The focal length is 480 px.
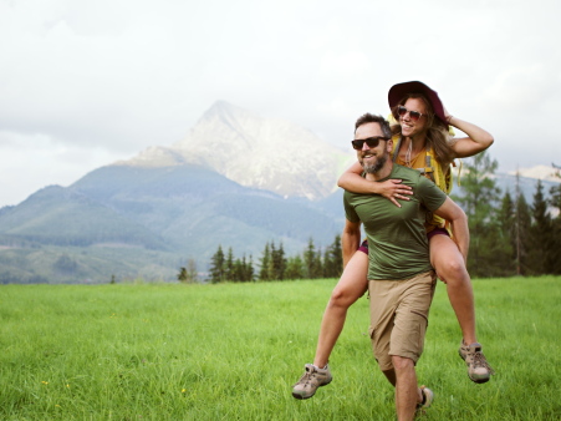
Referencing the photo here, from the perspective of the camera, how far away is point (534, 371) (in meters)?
5.67

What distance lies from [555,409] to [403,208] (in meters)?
2.73

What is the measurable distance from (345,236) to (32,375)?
3.79 m

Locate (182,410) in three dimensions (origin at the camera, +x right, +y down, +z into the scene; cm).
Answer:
(-91, 184, 440)

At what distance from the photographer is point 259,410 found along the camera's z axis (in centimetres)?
441

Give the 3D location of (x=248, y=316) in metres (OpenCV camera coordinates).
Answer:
(-0.69, 2.27, 10.25)

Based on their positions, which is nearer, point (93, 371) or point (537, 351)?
point (93, 371)

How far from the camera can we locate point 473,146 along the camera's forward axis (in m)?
3.85

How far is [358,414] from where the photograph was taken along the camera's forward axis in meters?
4.42

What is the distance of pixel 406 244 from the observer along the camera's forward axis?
369cm

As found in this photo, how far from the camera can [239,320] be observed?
968 cm

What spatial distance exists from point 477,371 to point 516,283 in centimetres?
1707

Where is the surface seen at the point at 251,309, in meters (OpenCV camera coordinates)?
(-0.70, 2.41, 11.74)

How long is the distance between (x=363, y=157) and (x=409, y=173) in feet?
1.18

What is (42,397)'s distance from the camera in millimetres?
4633

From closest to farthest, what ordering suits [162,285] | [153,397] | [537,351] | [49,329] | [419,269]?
[419,269]
[153,397]
[537,351]
[49,329]
[162,285]

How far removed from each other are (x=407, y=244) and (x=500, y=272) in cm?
5196

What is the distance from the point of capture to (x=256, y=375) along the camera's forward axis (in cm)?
545

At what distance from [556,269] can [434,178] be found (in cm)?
4330

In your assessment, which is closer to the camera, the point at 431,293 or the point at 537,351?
the point at 431,293

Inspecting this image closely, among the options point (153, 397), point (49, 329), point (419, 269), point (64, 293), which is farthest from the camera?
point (64, 293)

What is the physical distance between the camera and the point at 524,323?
9344 mm

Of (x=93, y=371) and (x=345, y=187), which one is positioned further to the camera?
(x=93, y=371)
